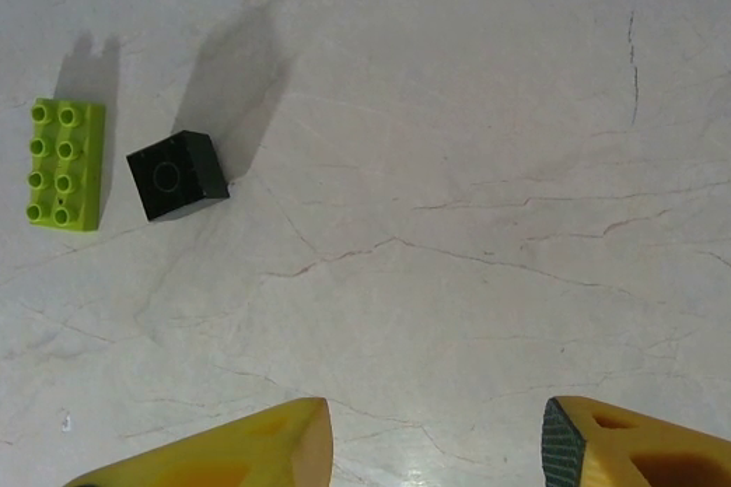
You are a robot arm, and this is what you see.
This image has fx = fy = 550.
Input: How wide is the lime green brick at (69, 128) where the fingers would close on it?
Output: That'd be about 3.3 cm.
Input: how long is the lime green brick at (69, 128)
Output: About 6.2 cm, I think.
